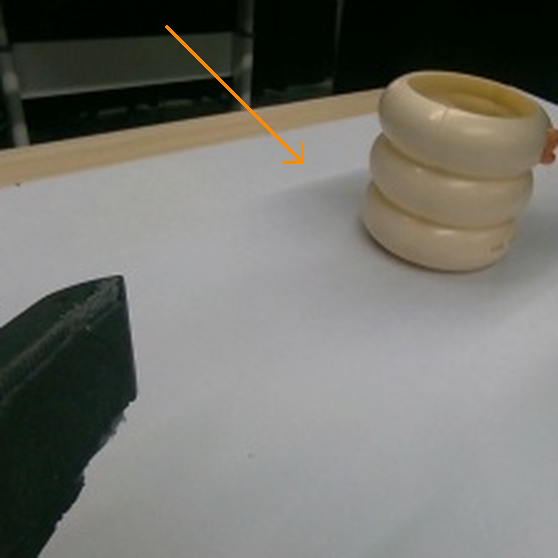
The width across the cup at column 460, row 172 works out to 9.7 cm.
